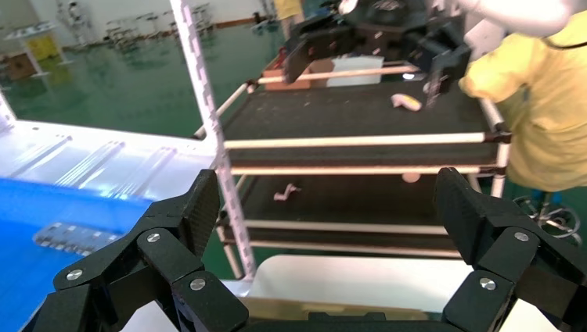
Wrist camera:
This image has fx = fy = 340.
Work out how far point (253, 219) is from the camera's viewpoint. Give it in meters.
1.512m.
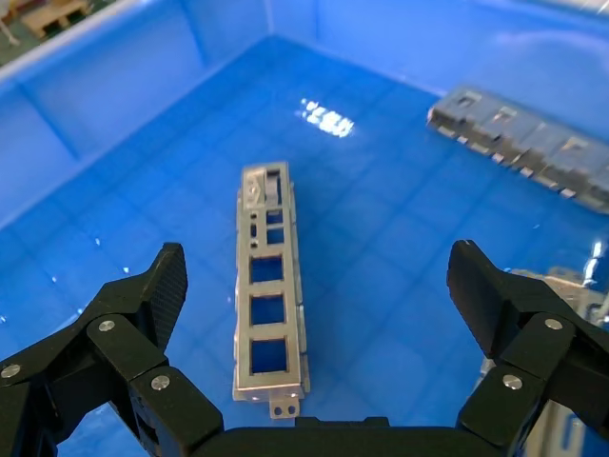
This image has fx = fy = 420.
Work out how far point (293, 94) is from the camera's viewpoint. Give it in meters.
0.337m.
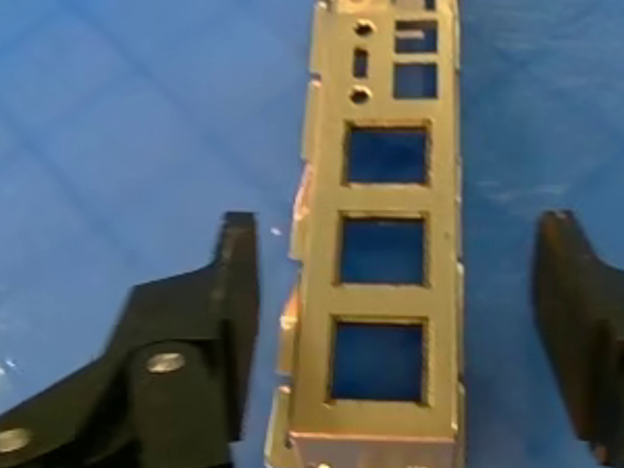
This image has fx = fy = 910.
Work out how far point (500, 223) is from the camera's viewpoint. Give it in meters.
0.211m.
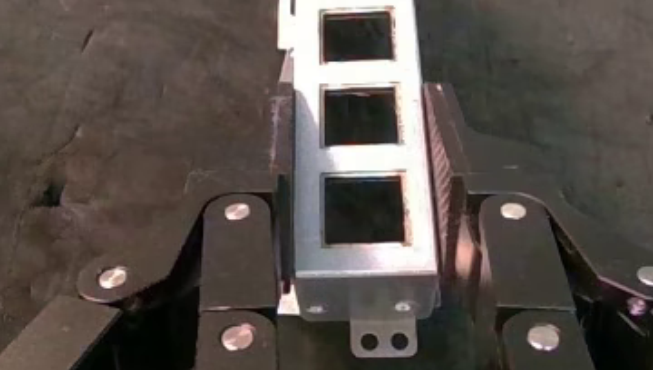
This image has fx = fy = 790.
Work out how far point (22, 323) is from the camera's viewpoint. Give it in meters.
0.150m.
